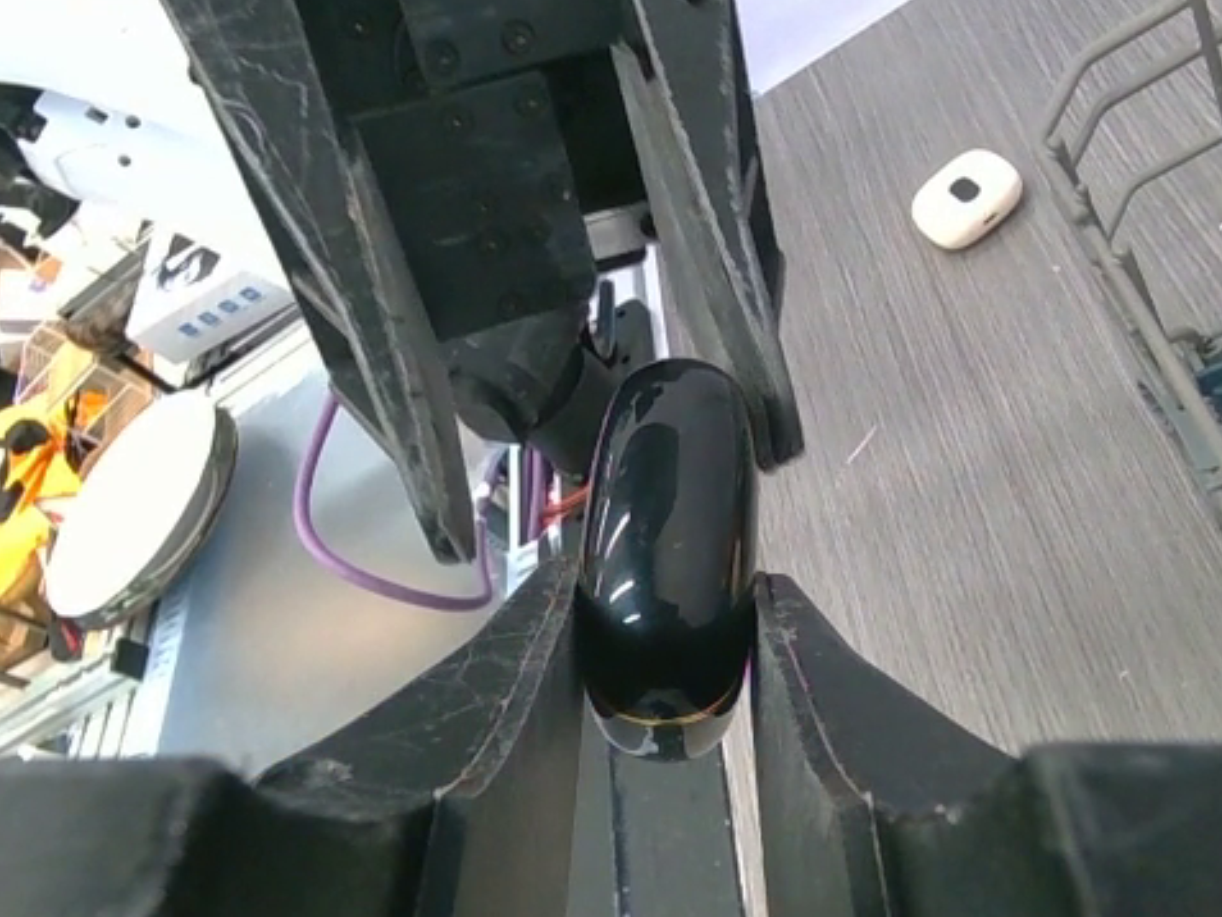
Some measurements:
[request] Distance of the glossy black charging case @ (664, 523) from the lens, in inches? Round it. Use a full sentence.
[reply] The glossy black charging case @ (664, 523) sits 5in from the camera.
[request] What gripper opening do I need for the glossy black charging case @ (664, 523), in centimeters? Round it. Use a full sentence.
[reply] The real-world width of the glossy black charging case @ (664, 523) is close to 2cm.
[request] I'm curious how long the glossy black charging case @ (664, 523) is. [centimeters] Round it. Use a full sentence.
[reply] Taking its longest dimension, the glossy black charging case @ (664, 523) measures about 5cm.
